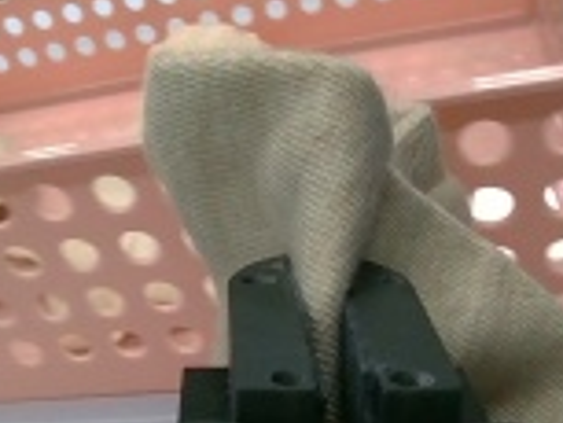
Query: Is distance camera to the point at (557, 226) smaller than 14 inches? Format: JSON
Result: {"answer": true}
Query: Say which is more distant from the camera: the point at (86, 332) or the point at (388, 240). Format: JSON
Result: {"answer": "point at (86, 332)"}
Query: The point at (296, 167) is less than 2.8 inches from camera, true? Format: JSON
Result: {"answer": false}
Query: what is distance of the point at (20, 362) to the camera
Give it in inches. Format: JSON
Result: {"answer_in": 8.3}
